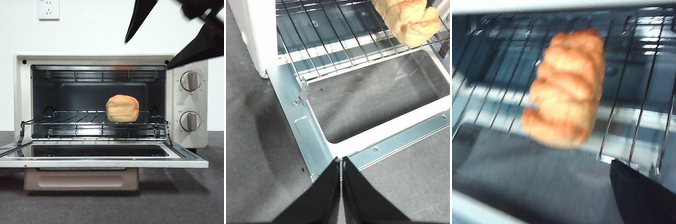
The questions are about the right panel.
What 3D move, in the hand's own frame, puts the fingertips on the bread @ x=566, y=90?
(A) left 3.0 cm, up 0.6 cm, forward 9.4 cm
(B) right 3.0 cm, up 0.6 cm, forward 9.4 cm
(B)
